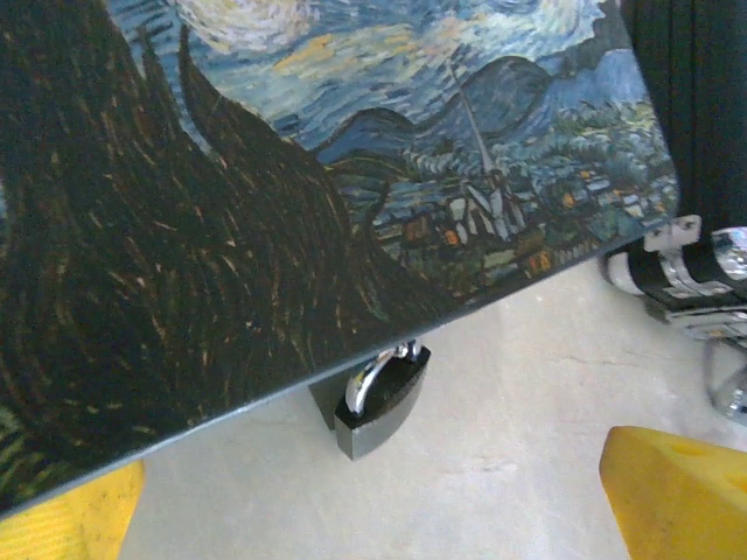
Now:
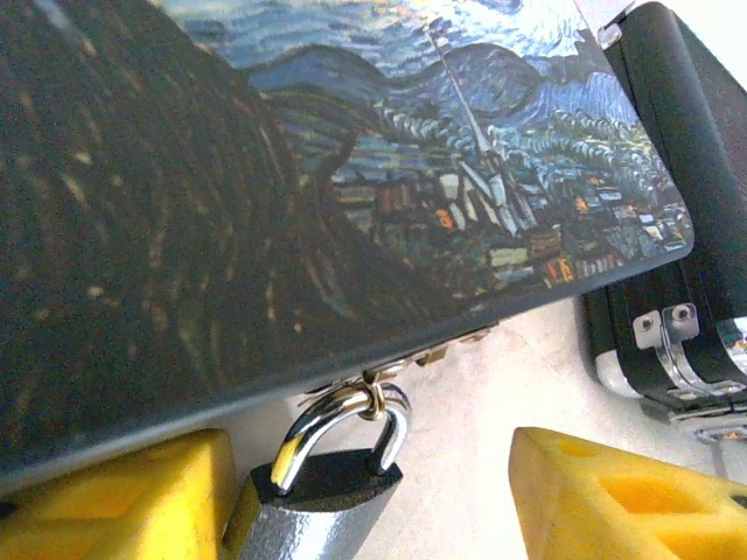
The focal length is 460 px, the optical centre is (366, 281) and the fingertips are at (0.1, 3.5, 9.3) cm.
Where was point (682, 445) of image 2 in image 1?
[674, 340]
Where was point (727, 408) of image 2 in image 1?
[715, 308]
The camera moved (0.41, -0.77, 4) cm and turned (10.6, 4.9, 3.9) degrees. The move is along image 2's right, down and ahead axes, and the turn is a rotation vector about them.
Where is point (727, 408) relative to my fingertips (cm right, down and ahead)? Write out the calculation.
In image 1: (715, 308)
Lens distortion: small
Without the rotation = (715, 308) rotated by (-10.6, -4.9, -3.9) degrees = (667, 369)
Parallax in x = 667 - 727 = -60 px
Pixels from centre = 667 - 366 = 301 px
Depth = (focal length * move right - pixels from centre * move ahead) / parallax = (460 * 0.41 - 301 * 4) / (-60) = (188.6 - 1204) / (-60) = -1015.4 / (-60) = 16.9 cm
Right of the camera: about 13.5 cm
Down from the camera: about 4.7 cm
Offset = (right, down, depth) - fingertips = (13.5, 4.7, 16.9) - (0.1, 3.5, 9.3) = (13.4, 1.2, 7.6) cm
Between the fingers? no
